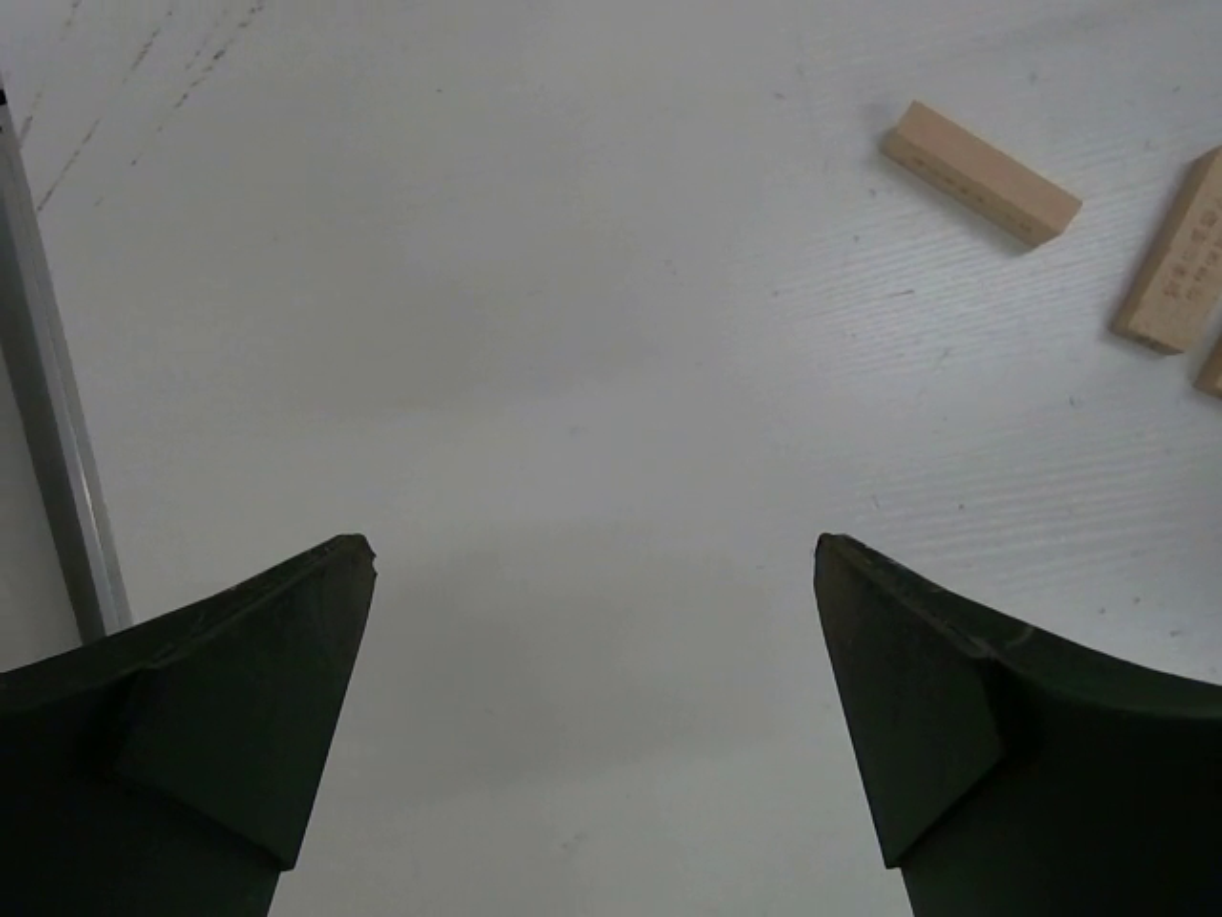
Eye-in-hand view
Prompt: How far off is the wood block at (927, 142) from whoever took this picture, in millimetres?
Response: 286 mm

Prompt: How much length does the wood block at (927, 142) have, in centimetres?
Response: 7.4 cm

